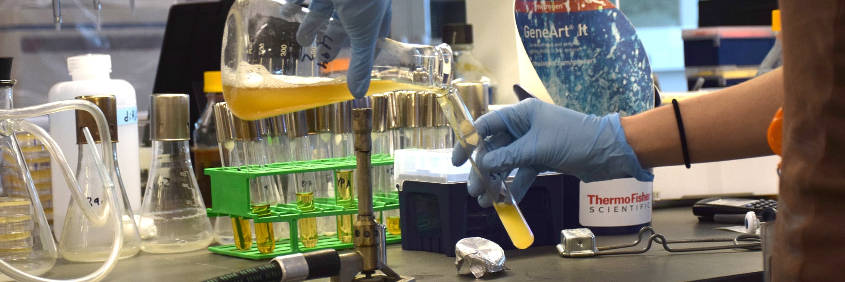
Compute the depth of the blue nitrile glove located at (550,145) in camera coordinates. A rough figure will do. Answer in a sentence. Answer: It's roughly 100 cm from the lens.
Am I right that the empty erlenmeyer flask located at (92,186) is closer to the camera than the point at (827,196), or not? True or false? Answer: False.
Is the point at (726,184) farther from the camera than the pipette tip box located at (462,213), or is it the other way around? Answer in a sentence. Answer: The point at (726,184) is further away.
